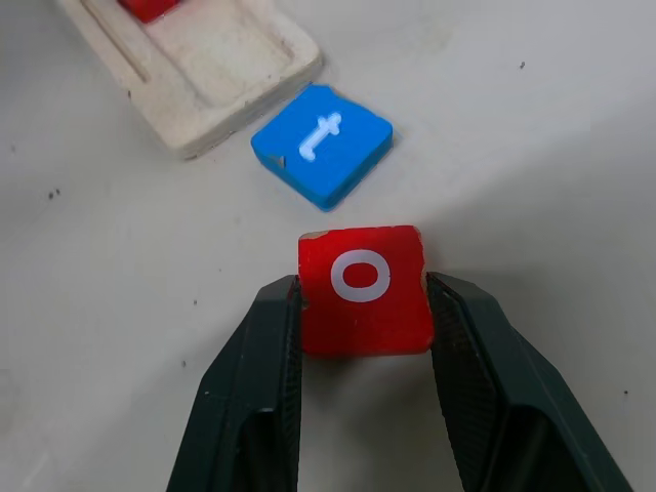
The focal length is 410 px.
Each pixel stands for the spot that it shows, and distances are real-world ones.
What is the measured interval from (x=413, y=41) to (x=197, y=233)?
3.61 inches

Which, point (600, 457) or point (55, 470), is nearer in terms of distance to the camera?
point (600, 457)

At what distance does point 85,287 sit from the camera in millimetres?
110

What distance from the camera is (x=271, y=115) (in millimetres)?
127

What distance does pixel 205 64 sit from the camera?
135 millimetres

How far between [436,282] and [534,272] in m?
0.028

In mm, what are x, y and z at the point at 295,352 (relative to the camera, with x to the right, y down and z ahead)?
(-6, 21, 78)

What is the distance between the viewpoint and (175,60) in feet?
0.448

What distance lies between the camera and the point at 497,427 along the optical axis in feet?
0.202

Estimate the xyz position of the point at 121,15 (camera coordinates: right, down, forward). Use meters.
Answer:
(-0.075, -0.084, 0.147)

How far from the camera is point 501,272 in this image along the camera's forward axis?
0.100 meters

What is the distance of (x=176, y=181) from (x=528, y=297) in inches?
3.96

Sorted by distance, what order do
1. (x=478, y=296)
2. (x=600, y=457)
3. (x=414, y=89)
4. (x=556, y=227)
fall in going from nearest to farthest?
(x=600, y=457) → (x=478, y=296) → (x=556, y=227) → (x=414, y=89)

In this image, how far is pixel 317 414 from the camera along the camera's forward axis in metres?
0.092

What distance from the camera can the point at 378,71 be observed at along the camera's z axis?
0.128m

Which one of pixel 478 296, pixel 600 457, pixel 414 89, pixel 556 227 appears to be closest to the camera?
pixel 600 457

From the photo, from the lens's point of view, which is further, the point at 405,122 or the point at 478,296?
the point at 405,122

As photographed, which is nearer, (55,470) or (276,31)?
(55,470)

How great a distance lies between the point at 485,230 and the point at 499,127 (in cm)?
3.2

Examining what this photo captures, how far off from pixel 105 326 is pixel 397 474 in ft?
0.263

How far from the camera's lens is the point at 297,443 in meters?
0.073

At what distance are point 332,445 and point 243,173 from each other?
7.6cm

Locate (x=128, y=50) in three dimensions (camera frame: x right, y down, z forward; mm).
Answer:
(-69, -68, 141)
